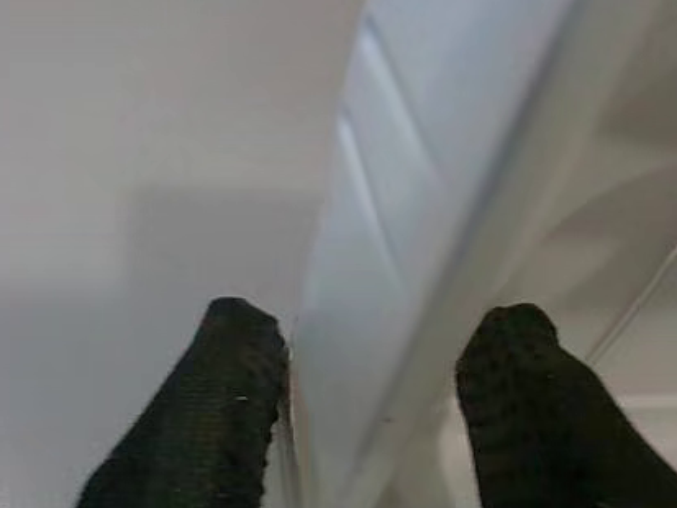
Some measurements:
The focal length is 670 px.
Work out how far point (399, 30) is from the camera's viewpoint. Approx. 7.1 cm
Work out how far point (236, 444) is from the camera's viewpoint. Approx. 6.7 cm
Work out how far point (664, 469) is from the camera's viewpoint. Approx. 6.4 cm
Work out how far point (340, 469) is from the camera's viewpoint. Approx. 8.7 cm
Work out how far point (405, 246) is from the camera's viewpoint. Approx. 7.0 cm
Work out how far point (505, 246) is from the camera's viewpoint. Approx. 6.6 cm
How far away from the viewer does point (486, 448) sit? Approx. 8.0 cm
